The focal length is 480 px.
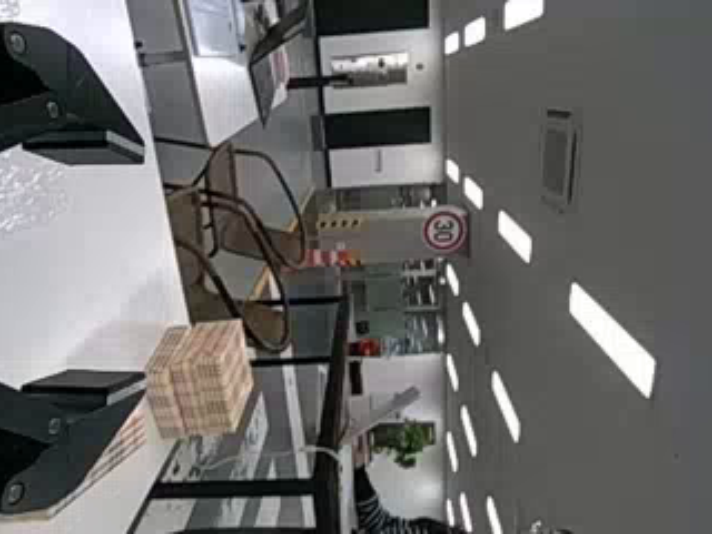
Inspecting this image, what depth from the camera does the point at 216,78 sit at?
1221 millimetres

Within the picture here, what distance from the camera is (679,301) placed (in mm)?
2636

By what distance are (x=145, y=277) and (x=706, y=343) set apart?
2.791 meters

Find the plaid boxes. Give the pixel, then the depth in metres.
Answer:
[210,377], 0.553 metres

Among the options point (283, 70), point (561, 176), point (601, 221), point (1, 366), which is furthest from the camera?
point (561, 176)

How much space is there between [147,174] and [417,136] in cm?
754.1

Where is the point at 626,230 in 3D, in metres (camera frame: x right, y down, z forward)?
(1.732, -0.237, 3.107)

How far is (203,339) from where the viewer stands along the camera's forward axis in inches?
23.66

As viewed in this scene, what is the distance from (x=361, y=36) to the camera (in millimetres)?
7620

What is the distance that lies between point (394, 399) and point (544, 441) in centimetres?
394.7

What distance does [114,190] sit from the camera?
517 mm

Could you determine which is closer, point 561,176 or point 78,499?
point 78,499

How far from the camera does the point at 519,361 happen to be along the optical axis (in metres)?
5.396

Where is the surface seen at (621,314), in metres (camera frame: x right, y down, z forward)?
(1.776, 0.320, 3.242)

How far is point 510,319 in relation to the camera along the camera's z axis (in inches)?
220.48

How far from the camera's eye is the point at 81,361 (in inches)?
17.33

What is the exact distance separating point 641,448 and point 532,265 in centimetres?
205.4

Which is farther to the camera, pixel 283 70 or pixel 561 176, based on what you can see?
pixel 561 176
